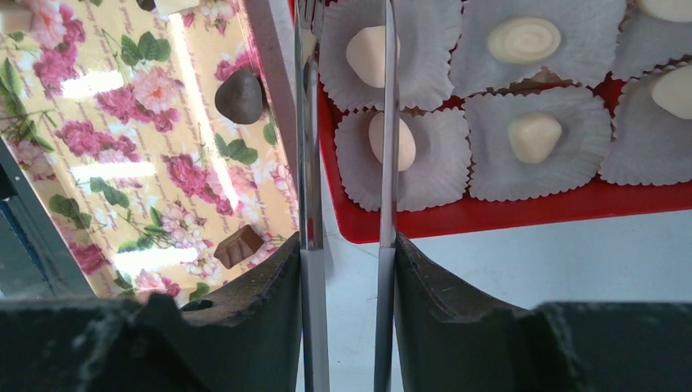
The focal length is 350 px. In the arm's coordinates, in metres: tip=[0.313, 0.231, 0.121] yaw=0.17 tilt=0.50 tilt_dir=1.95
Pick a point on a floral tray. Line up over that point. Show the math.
Floral tray: at (152, 175)
Going straight down, the gripper lands at: (364, 168)
Error right in the image: about -0.168 m
Error up in the image: about -0.014 m
Image right, in the arm's axes = (cos(yaw), sin(yaw)) = (cos(0.17), sin(0.17)) = (0.986, 0.169)
Image up, in the arm's axes = (-sin(yaw), cos(yaw)) = (-0.169, 0.986)
Move = error right * image right + error up * image up = -0.168 * (0.986, 0.169) + (-0.014) * (-0.169, 0.986) = (-0.163, -0.042) m
Target = tip + move = (0.313, 0.231) + (-0.163, -0.042) = (0.150, 0.189) m
Distance to move = sqrt((-0.163)^2 + (-0.042)^2) = 0.168 m
Lined up already (within 0.02 m)? 0.168 >= 0.02, so no
